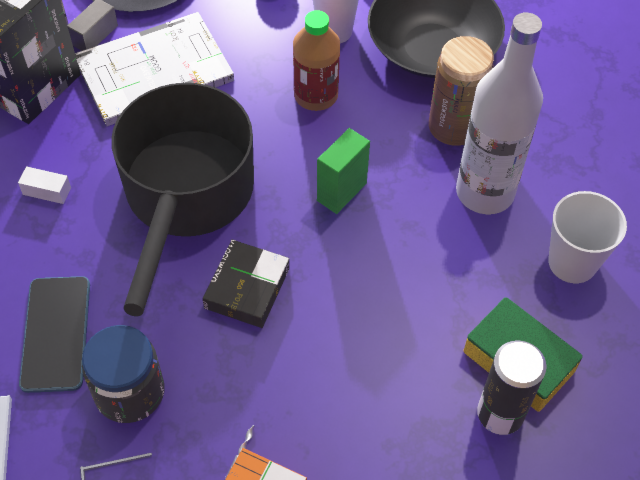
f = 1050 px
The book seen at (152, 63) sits 4.7ft from the camera.
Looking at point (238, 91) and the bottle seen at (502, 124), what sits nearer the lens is the bottle seen at (502, 124).
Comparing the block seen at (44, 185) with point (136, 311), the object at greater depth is the block seen at (44, 185).
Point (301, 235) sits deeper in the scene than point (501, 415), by 0.6ft.
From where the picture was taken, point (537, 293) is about 4.1ft away.
